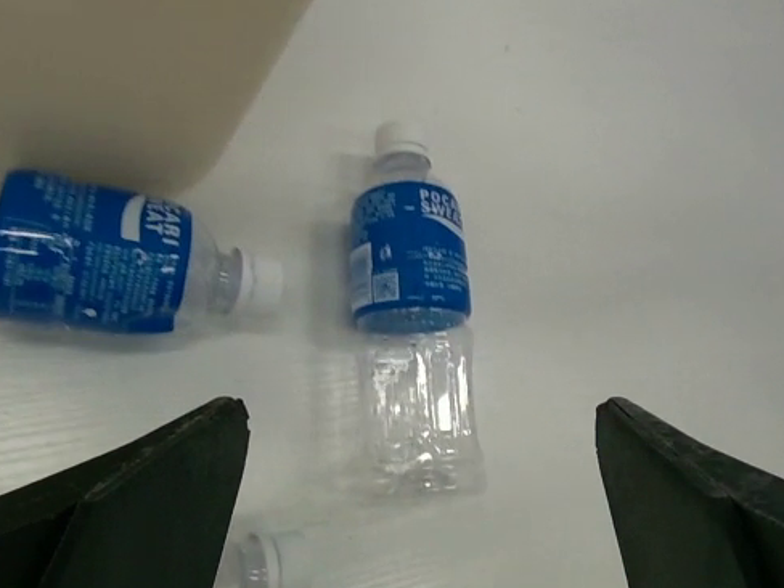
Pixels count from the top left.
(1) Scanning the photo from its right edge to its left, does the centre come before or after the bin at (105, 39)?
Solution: before
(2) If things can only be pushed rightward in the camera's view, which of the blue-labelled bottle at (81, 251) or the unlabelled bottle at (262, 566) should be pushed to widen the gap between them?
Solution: the unlabelled bottle
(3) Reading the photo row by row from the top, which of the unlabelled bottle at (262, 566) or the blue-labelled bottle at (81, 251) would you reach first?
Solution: the blue-labelled bottle
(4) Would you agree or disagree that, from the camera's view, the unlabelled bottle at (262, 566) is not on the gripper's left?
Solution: disagree
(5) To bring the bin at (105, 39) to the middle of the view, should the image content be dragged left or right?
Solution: right
